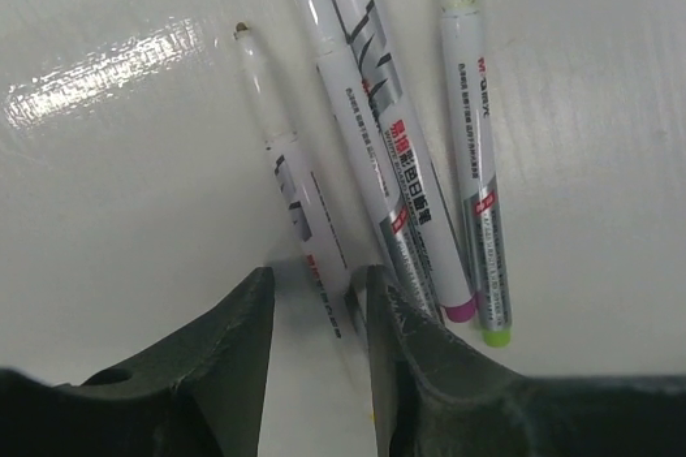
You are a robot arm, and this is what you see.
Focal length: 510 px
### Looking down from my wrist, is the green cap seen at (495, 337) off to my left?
no

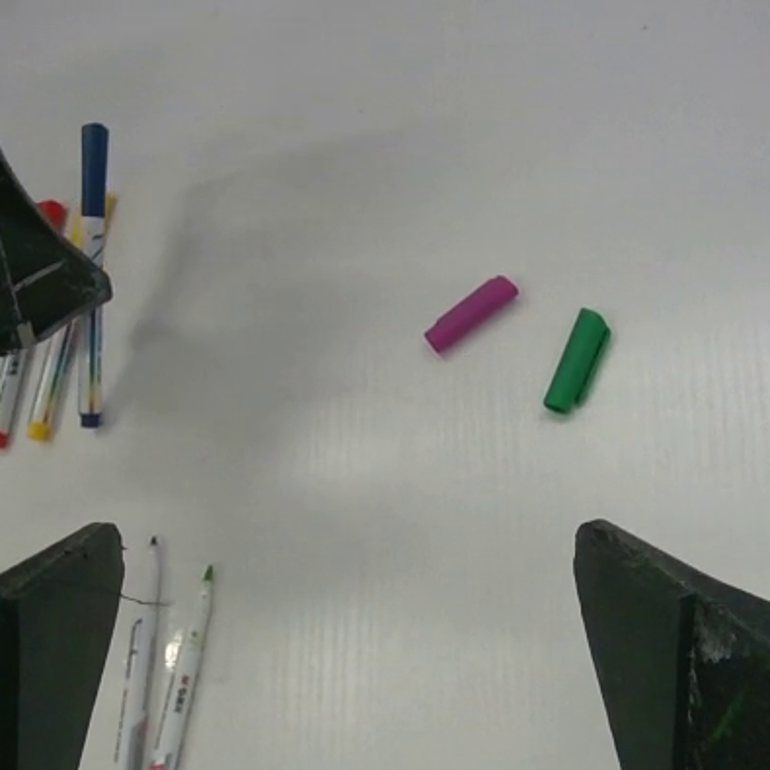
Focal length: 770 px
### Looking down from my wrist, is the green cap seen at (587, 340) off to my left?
no

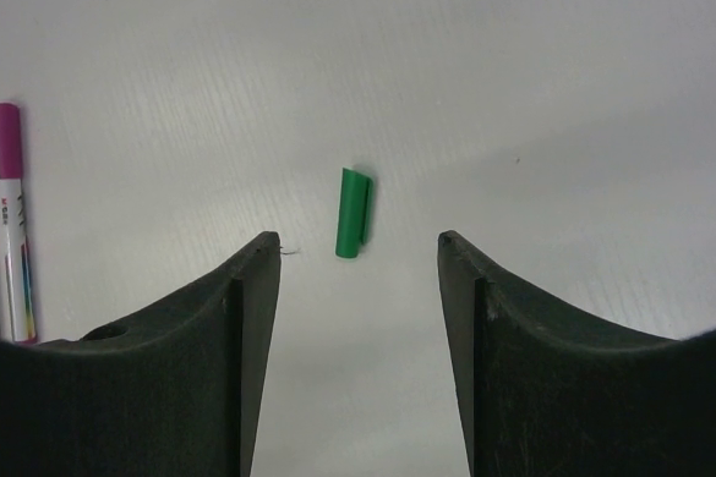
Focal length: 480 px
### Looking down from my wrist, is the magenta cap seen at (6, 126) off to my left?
yes

